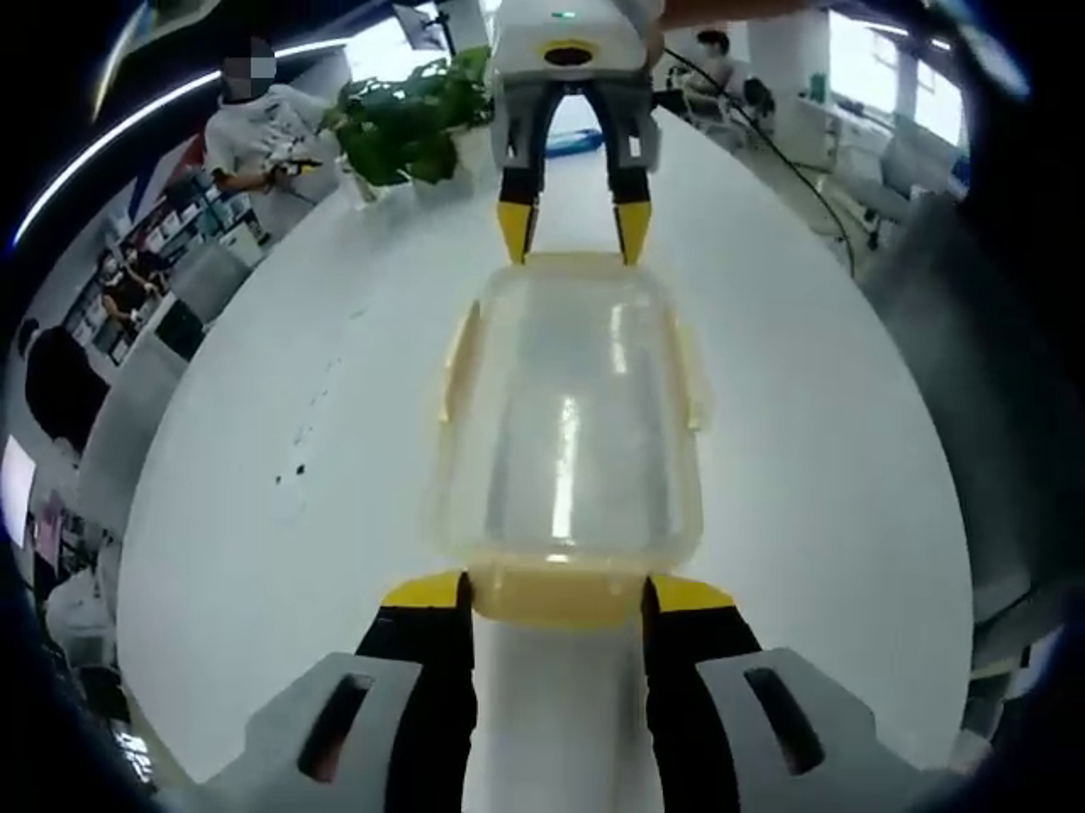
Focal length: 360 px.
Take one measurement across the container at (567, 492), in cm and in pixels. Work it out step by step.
True span ≈ 16.6 cm
Edges: (441, 439), (694, 439)
Span in the image = 694 − 441 = 253 px
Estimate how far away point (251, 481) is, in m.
0.270
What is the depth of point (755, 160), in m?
2.400
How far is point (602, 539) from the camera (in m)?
0.181
